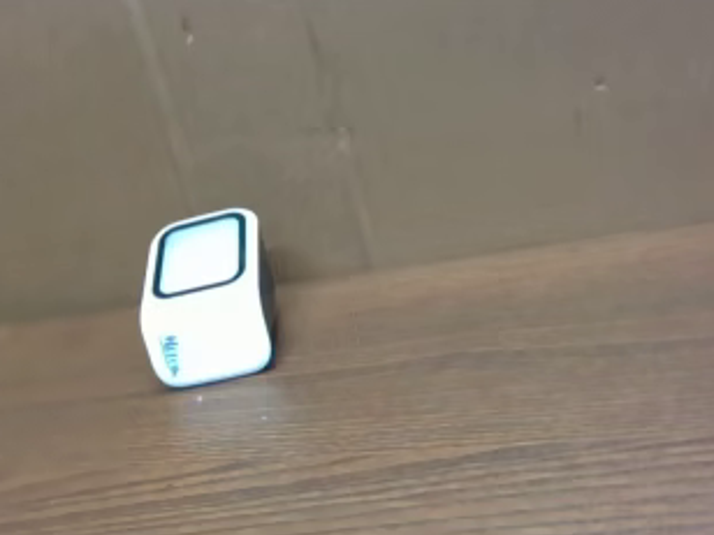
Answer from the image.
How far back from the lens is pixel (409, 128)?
60.2 cm

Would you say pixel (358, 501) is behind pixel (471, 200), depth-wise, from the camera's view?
Nope

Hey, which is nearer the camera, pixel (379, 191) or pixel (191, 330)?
Pixel (191, 330)

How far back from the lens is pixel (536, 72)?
56.9 cm

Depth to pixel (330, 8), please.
57.5 cm

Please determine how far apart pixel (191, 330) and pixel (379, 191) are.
20.3 cm

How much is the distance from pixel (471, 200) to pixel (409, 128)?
7.6 cm

